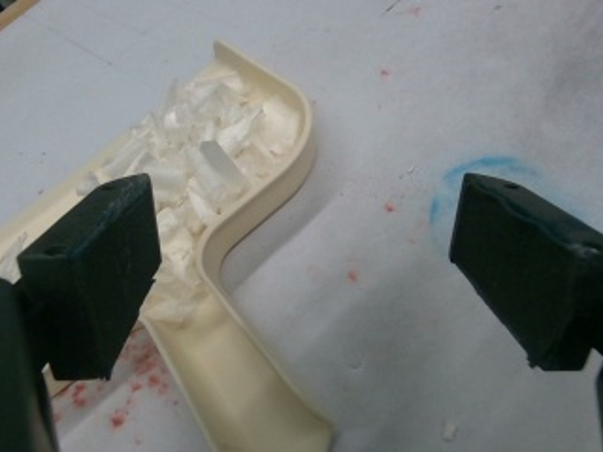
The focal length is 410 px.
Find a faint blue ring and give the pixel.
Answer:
(494,161)

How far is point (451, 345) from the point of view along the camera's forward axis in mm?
122

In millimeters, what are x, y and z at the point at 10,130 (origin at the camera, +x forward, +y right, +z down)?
(243, -180, -59)

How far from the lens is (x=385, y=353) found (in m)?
0.13

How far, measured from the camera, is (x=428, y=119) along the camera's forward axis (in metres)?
0.17

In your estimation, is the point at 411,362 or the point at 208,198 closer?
the point at 411,362

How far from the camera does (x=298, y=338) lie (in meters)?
0.14

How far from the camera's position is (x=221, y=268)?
0.508ft

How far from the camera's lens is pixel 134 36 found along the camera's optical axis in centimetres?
26.0

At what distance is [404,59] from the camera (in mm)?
187

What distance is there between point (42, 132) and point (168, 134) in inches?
4.72

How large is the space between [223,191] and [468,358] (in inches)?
3.81

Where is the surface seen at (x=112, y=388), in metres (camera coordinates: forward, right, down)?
(0.140, -0.067, 0.057)

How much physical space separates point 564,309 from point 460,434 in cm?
5.6

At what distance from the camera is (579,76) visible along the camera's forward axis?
0.16 meters

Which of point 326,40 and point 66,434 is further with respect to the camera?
point 326,40

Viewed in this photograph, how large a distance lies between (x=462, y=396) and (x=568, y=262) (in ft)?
0.20

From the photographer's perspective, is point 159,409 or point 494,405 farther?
point 159,409
